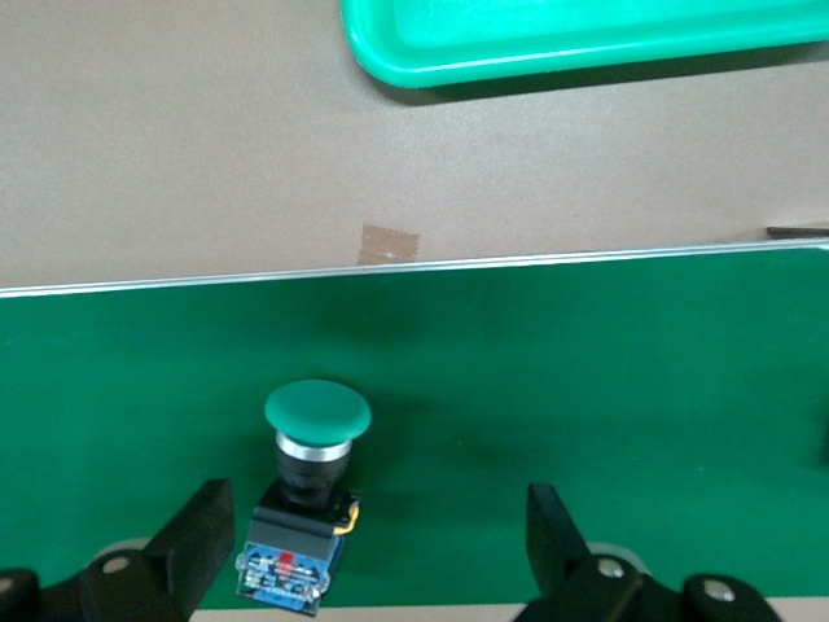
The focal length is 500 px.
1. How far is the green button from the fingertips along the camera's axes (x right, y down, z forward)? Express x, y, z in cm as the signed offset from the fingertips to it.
(-2.5, -2.2, 2.2)
